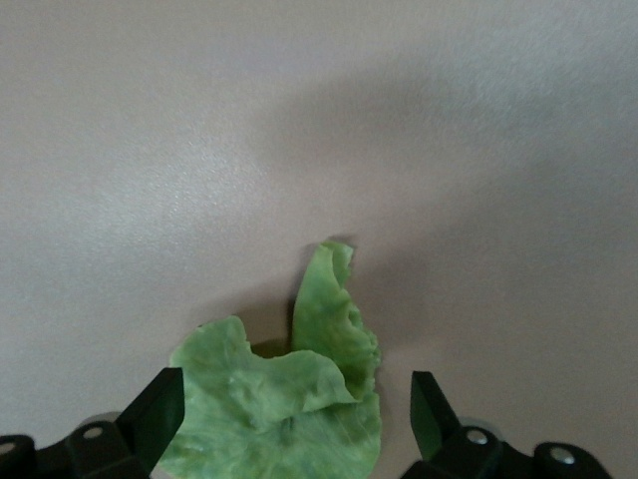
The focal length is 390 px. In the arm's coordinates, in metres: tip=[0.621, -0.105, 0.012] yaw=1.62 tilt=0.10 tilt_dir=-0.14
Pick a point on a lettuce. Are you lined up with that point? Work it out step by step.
Lettuce: pixel (289, 398)
Going straight down, the gripper lands at: (297, 390)
Error right in the image ~ -0.003 m
Error up in the image ~ -0.003 m
Image right, in the arm's axes = (cos(yaw), sin(yaw)) = (cos(1.62), sin(1.62)) = (-0.049, 0.999)
Image up, in the arm's axes = (-sin(yaw), cos(yaw)) = (-0.999, -0.049)
Move = error right * image right + error up * image up = -0.003 * (-0.049, 0.999) + (-0.003) * (-0.999, -0.049) = (0.003, -0.003) m
New position = tip + move = (0.621, -0.105) + (0.003, -0.003) = (0.624, -0.108) m
Length of the move = sqrt(0.003**2 + (-0.003)**2) = 0.004 m
Lined up (within 0.02 m)? 0.004 < 0.02, so yes
